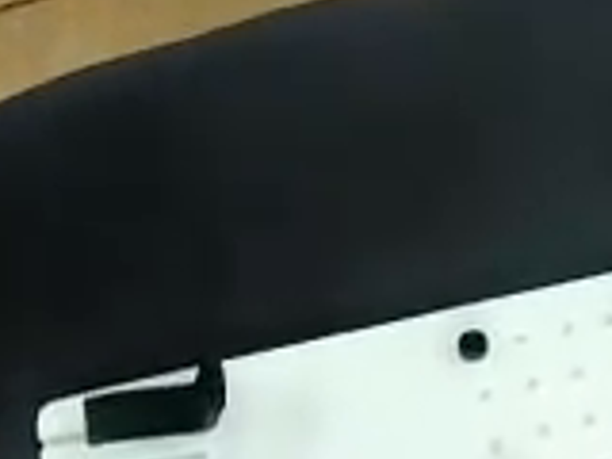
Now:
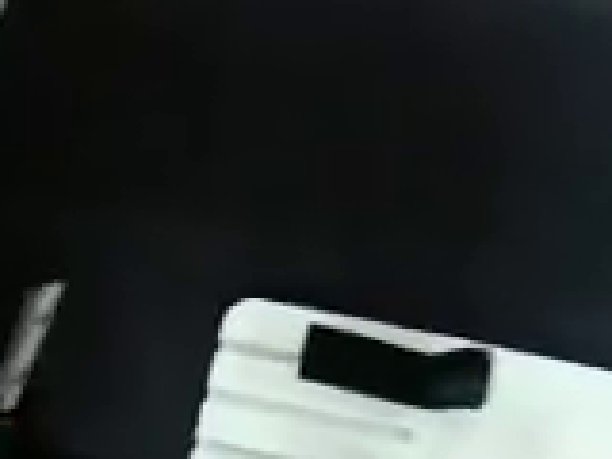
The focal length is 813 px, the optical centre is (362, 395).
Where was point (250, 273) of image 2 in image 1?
[53, 382]
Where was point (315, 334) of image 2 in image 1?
[90, 407]
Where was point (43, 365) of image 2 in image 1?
out of view
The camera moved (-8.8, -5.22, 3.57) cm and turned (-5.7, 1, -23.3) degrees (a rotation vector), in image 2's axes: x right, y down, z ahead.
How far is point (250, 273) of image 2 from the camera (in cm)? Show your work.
Same point in image 1: (53, 382)
Lens distortion: too large to triangulate
Estimated depth ≈ 32.0 cm
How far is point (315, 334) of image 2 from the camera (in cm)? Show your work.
Same point in image 1: (90, 407)
Lens distortion: too large to triangulate
Estimated depth ≈ 28.4 cm
